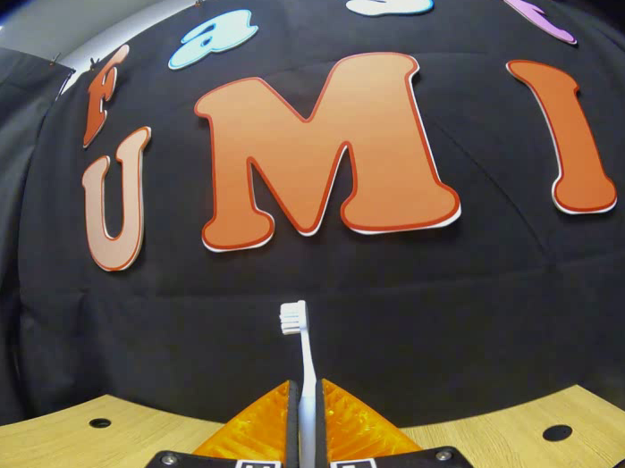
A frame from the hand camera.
Query: Depth of the spot at (281, 78) from the viewer? Measure in cm. Roughly is fine. Leave out the unit.
Result: 38
Query: Tell me the distance from the camera to the spot at (421, 259). Measure in cm. Roughly is fine. Leave out the unit.
Result: 34
Query: The spot at (421, 259) from the spot at (449, 145), distance? Measure in cm. Roughly is fine. Leave out the unit.
Result: 17
Query: Of the spot at (449, 145) and the spot at (256, 273), which is a longer way from the camera?
Result: spot at (256, 273)
